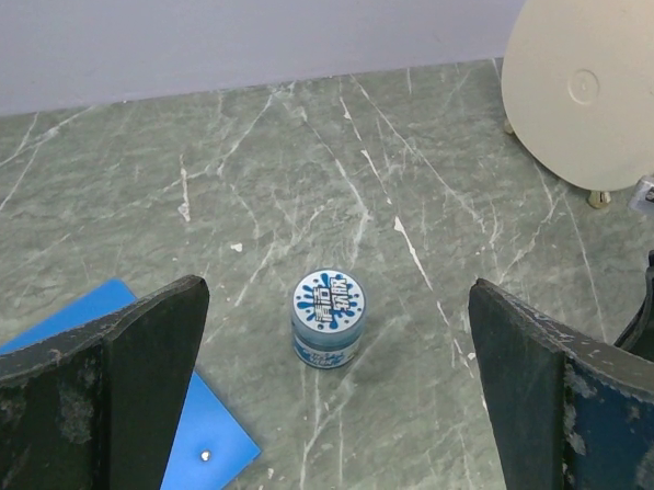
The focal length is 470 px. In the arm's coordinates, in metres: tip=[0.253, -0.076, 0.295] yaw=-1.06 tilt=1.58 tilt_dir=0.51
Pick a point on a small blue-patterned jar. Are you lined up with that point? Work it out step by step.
Small blue-patterned jar: at (328, 298)
Spot straight below the gripper: (311, 482)
Offset right in the picture ≈ 0.004 m
Offset up in the picture ≈ 0.123 m
Picture right, in the arm's axes = (cos(yaw), sin(yaw)) = (cos(-1.06), sin(-1.06)) = (0.489, -0.872)
Picture up, in the arm's axes = (-sin(yaw), cos(yaw)) = (0.872, 0.489)
Move = offset right × picture right + offset up × picture up = 0.004 × (0.489, -0.872) + 0.123 × (0.872, 0.489) = (0.109, 0.057) m
Target = tip + move = (0.253, -0.076) + (0.109, 0.057) = (0.362, -0.019) m
Length of the move = √(0.109² + 0.057²) = 0.123 m
Lined up (within 0.02 m)? 0.123 ≥ 0.02, so no
